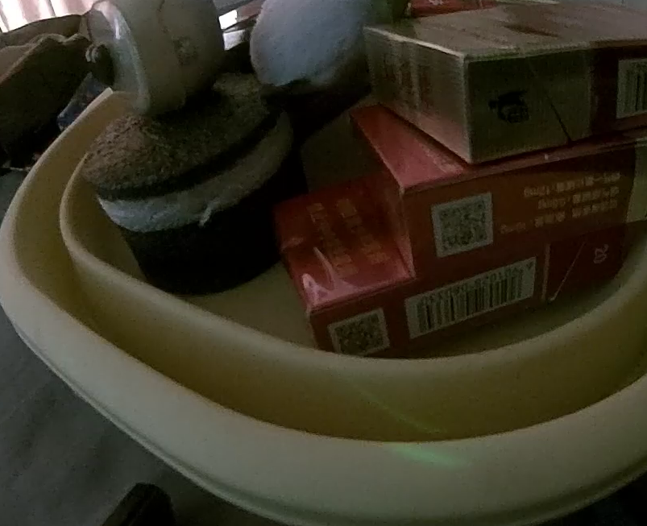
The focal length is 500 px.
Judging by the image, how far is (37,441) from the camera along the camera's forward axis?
13.7 cm

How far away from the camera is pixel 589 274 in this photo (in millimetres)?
108

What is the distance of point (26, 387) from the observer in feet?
0.515

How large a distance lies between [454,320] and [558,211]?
0.033 metres

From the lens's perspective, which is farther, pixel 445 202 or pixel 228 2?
pixel 228 2

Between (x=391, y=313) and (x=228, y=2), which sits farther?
(x=228, y=2)

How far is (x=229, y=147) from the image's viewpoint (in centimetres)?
11.9

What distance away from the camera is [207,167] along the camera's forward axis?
0.118m

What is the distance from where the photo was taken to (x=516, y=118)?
0.088 metres

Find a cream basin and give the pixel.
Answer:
(407, 484)

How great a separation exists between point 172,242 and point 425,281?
65 mm

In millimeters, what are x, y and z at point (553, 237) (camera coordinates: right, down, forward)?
(49, -7, 101)

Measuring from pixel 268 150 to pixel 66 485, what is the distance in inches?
4.34

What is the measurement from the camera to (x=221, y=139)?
12.0cm

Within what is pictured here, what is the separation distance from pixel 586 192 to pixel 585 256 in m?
0.017

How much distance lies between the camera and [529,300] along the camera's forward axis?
0.108 m

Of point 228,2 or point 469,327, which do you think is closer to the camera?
point 469,327

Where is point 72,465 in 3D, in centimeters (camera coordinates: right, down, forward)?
(-7.7, 5.7, 12.8)
